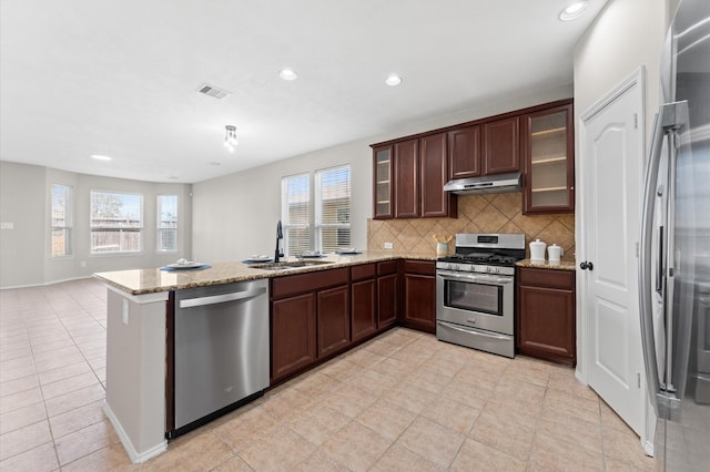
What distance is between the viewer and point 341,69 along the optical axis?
9.39ft

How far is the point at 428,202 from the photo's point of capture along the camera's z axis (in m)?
3.80

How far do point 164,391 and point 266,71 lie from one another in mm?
2734

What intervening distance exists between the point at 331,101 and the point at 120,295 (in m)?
2.86

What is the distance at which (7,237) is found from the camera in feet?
20.4

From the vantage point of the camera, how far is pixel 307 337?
2568 millimetres

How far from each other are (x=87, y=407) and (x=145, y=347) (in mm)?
1104

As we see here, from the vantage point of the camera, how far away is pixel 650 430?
5.38ft

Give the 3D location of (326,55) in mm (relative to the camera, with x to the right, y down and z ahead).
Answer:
(-249, -1587, 2643)

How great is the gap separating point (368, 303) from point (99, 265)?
8.46m

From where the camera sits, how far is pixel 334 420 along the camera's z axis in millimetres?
1948

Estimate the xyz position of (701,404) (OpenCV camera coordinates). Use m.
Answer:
(0.80, 0.39, 0.69)

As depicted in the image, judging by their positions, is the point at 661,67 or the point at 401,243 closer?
the point at 661,67

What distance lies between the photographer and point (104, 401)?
2154mm

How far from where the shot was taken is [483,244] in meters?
3.60

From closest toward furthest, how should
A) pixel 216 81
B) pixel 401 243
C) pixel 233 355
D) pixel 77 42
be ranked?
pixel 233 355 → pixel 77 42 → pixel 216 81 → pixel 401 243

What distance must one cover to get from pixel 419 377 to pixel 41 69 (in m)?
4.38

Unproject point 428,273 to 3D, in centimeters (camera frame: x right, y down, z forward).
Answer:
(86, 43, 349)

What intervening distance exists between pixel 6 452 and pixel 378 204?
12.8 ft

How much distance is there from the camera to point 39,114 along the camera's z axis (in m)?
3.80

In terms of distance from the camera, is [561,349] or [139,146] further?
[139,146]

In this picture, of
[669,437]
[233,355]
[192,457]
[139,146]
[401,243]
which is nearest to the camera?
[669,437]
